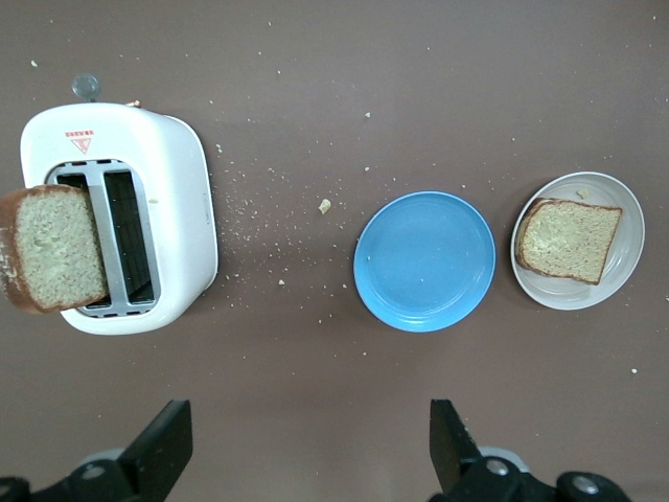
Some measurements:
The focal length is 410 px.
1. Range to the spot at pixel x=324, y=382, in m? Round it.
Close to 0.61 m.
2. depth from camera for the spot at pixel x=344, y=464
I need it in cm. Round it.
Roughly 64 cm.
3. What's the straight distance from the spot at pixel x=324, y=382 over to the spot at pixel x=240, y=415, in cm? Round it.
Roughly 14 cm in a straight line.
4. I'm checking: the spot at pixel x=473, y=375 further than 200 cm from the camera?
No
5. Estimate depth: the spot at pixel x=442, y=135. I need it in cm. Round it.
About 54 cm from the camera.
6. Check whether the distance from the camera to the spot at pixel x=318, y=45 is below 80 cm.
Yes
